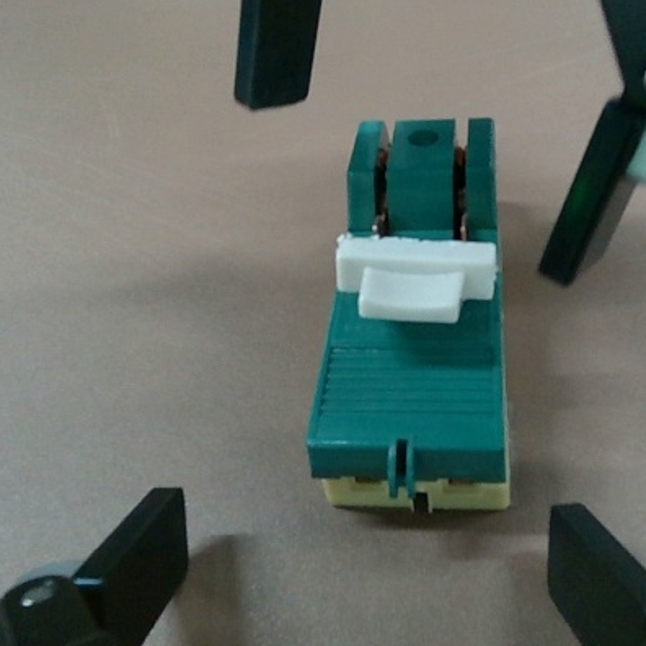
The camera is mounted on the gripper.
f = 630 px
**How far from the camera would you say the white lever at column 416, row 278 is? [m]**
0.144 m

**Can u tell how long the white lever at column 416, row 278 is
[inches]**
1.4 in

